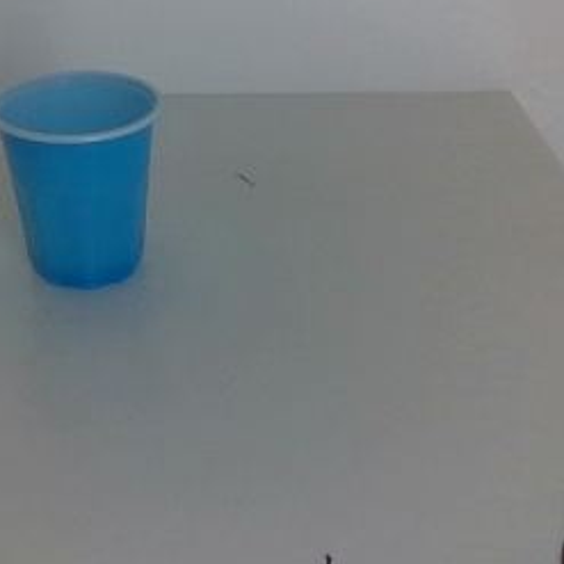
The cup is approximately 5.6 cm in width.
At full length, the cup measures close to 9.4 cm.
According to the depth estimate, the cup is 43.8 cm from the camera.
